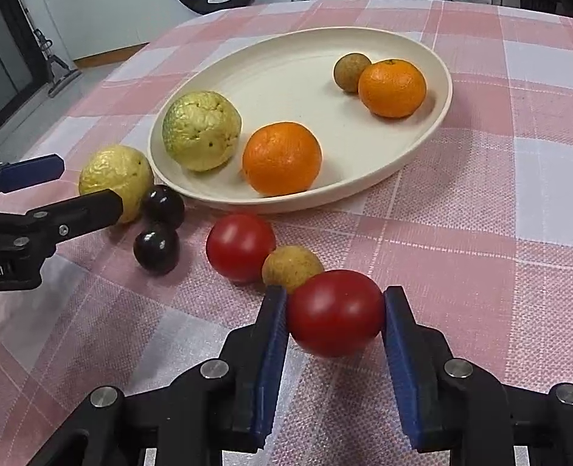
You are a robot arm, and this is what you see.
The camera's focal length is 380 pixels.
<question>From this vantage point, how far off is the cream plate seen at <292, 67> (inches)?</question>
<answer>~11.0 inches</answer>
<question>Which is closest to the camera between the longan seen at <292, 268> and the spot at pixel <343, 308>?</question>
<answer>The spot at pixel <343, 308></answer>
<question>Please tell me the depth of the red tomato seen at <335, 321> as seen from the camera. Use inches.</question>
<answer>~4.2 inches</answer>
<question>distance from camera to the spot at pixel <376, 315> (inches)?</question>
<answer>~4.2 inches</answer>
